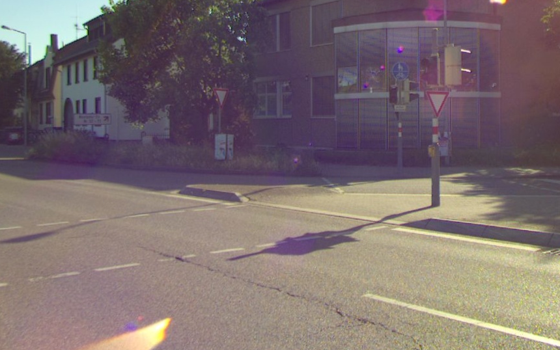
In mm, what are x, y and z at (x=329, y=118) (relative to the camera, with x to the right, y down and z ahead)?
(2611, -2891, 33830)

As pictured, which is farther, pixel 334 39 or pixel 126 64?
pixel 126 64

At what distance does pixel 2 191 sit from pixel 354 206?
25.9 ft

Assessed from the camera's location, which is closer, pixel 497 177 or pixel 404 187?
pixel 404 187

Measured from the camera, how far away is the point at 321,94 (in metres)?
34.4

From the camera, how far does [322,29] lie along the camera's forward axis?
33.9 metres

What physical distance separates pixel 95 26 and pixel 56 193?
127 ft

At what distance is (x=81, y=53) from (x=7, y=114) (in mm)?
15084

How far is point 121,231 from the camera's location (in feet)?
30.2

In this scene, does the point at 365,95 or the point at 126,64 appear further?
the point at 126,64

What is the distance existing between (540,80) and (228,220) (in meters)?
24.0

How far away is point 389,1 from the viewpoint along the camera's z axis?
33.9m

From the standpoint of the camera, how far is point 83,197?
526 inches

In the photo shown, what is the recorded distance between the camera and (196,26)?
32.2m

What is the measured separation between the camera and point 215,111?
40.8 meters

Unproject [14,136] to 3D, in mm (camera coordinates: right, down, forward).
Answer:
(-21050, -3000, 52919)

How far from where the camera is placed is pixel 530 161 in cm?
2322

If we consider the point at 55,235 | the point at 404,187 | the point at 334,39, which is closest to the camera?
the point at 55,235

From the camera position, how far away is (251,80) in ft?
109

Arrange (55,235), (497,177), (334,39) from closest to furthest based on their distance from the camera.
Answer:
(55,235)
(497,177)
(334,39)

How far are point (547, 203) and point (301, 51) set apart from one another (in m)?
24.6

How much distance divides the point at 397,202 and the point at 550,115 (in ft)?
84.6

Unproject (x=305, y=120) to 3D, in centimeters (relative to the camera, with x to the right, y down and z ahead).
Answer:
(141, -292, 3549)
